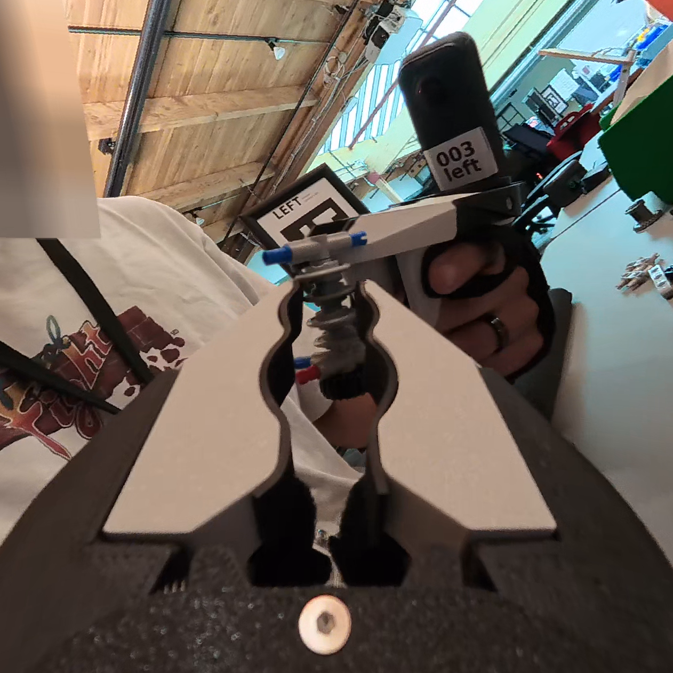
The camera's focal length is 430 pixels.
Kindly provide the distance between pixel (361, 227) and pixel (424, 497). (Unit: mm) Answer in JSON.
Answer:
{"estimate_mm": 120}
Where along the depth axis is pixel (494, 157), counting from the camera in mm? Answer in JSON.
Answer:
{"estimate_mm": 255}
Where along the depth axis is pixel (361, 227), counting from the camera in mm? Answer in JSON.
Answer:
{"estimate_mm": 167}
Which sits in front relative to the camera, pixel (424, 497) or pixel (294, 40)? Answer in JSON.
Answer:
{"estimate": "pixel (424, 497)"}
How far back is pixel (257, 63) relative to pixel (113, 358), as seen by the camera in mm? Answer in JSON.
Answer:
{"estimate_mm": 4177}
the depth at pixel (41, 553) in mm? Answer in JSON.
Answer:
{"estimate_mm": 61}
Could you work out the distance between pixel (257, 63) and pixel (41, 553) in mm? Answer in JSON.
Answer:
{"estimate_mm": 5365}
